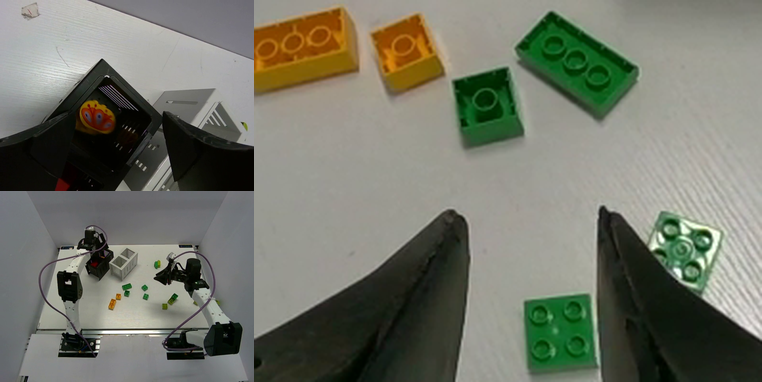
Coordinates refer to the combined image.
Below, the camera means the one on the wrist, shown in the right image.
In this image, the depth of point (643, 139) is roughly 39.5 centimeters.
From point (643, 139) to the green lego @ (561, 333) it is 11.4 centimeters.
Comparing point (287, 121) with the green lego @ (561, 333), the nearer to the camera is the green lego @ (561, 333).
The depth at point (690, 231) is 35.4 centimeters.
Of point (438, 337) and point (573, 28), the camera is closer to point (438, 337).
The distance from the camera to point (618, 273) is 11.2 centimeters.
The 3D distance between point (287, 121) and point (690, 231) comes to 24.0 centimeters.
